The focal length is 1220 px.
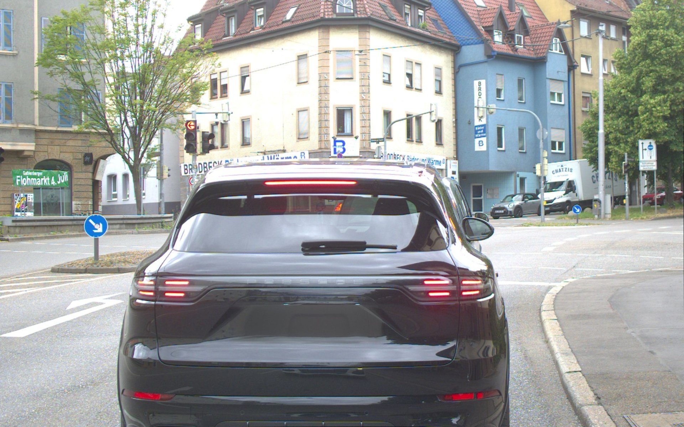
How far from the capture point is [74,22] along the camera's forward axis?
51205 millimetres

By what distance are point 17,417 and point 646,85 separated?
2372 inches

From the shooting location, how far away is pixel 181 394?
5.58 m

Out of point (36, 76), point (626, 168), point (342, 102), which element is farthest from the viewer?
point (342, 102)

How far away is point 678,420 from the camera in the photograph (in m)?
7.47

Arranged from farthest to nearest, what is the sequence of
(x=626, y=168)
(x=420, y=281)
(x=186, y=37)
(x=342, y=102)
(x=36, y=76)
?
(x=342, y=102) → (x=626, y=168) → (x=36, y=76) → (x=186, y=37) → (x=420, y=281)

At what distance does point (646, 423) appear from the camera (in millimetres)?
7423

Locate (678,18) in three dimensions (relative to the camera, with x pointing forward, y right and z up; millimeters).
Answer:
(64044, 17758, 9950)

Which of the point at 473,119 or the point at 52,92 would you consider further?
the point at 473,119

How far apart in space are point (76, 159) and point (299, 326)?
173 feet

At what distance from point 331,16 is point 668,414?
62102 millimetres

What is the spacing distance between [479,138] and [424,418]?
73.5 metres

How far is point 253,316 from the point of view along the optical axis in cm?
553

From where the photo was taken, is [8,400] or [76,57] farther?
[76,57]

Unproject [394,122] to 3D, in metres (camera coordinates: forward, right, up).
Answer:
(71.48, 3.22, 5.07)

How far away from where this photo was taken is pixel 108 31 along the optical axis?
53430 millimetres

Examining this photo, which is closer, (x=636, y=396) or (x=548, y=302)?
(x=636, y=396)

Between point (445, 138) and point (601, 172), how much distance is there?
10.1 m

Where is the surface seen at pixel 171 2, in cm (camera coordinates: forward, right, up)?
(5357, -738, 901)

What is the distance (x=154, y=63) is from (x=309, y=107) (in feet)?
70.3

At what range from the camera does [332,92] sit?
2718 inches

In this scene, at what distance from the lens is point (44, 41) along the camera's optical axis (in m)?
55.1

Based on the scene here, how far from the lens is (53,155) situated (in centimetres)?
5599
